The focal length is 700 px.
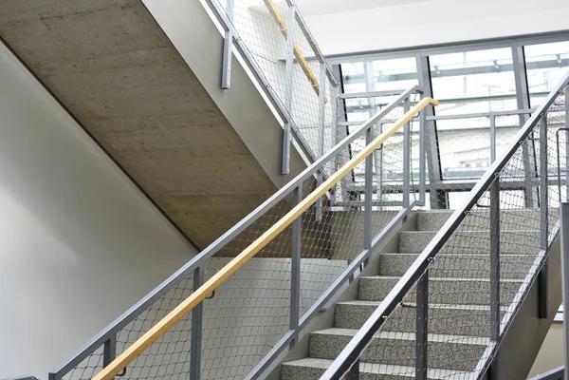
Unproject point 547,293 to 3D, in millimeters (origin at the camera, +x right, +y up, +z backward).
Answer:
(1415, -553, -3746)

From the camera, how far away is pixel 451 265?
171 inches

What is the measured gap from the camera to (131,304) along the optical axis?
5637 millimetres

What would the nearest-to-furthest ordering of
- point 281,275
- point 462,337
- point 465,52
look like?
point 462,337 < point 281,275 < point 465,52

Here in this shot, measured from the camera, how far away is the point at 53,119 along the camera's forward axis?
196 inches

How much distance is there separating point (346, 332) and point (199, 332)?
3.06 feet

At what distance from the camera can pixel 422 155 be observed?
525 cm

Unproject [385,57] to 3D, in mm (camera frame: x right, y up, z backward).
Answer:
(1285, 1683, -8867)

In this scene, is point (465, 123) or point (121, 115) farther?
point (465, 123)

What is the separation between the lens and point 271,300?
7293 mm

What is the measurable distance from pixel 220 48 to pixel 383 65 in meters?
5.13

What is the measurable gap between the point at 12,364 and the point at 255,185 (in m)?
2.05

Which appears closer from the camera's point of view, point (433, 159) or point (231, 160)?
point (231, 160)

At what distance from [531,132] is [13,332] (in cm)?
339

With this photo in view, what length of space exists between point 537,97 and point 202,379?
5.34 meters

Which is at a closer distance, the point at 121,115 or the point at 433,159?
the point at 121,115

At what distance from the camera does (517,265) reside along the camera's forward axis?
398 cm

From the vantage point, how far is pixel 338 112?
6016 millimetres

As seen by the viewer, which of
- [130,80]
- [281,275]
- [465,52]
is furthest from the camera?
[465,52]

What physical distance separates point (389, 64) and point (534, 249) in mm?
5624

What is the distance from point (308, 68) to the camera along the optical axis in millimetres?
5691

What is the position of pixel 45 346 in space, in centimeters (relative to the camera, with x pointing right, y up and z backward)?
(-162, -106, -472)

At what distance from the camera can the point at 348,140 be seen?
4.36 metres
